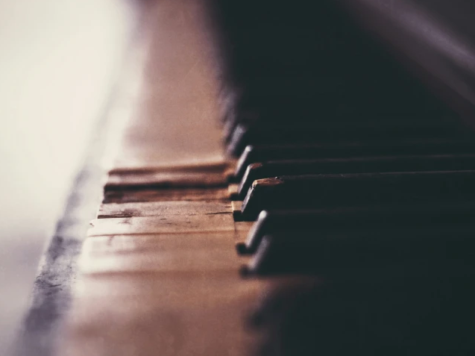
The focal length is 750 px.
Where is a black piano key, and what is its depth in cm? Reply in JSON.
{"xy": [335, 134], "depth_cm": 29.2}
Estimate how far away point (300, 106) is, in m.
0.315
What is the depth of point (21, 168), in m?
0.268
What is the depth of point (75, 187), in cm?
26.6
